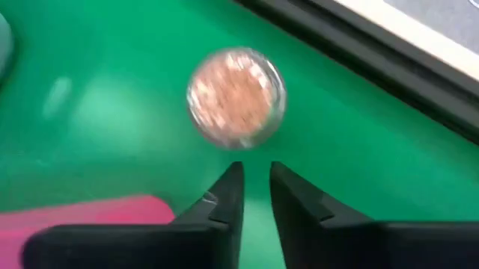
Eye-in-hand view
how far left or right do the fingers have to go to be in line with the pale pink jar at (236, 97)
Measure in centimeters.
Left by 1.1 cm
